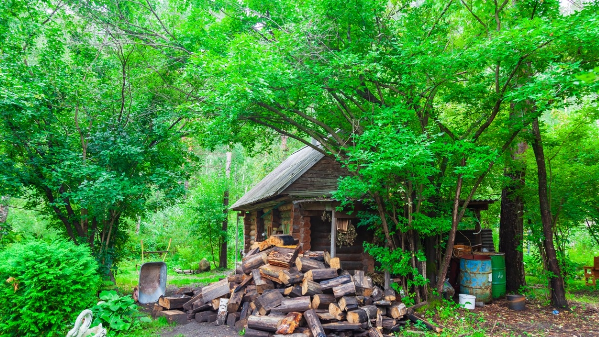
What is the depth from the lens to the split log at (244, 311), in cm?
718.8
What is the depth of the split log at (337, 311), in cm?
640.2
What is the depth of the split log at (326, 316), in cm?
636.3
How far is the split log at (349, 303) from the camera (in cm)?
644.9
